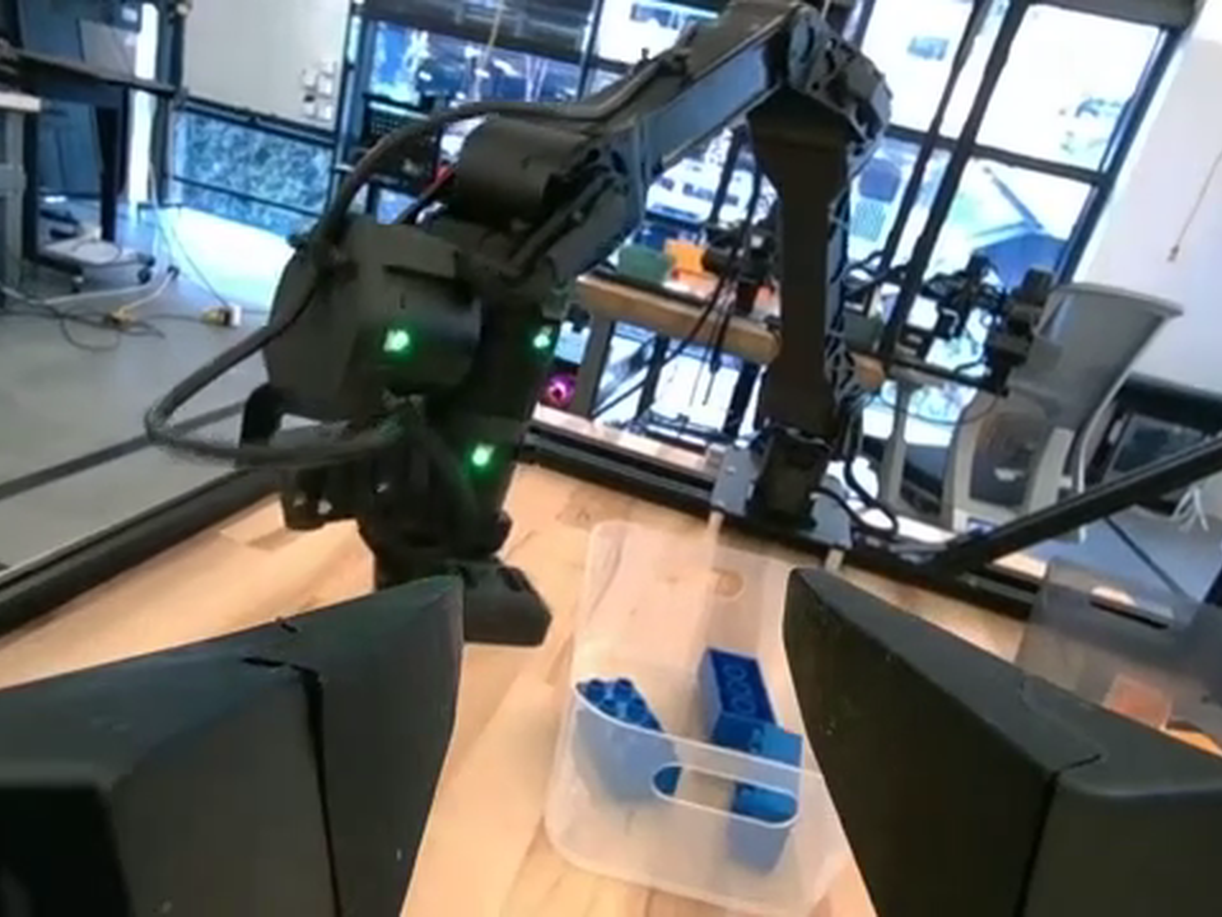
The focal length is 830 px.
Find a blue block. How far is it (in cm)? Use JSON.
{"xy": [734, 699], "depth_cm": 44.9}
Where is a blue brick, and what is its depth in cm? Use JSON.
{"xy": [762, 803], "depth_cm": 32.9}
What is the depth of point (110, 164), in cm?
403.4
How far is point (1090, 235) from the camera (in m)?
3.884
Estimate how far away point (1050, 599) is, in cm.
61.6
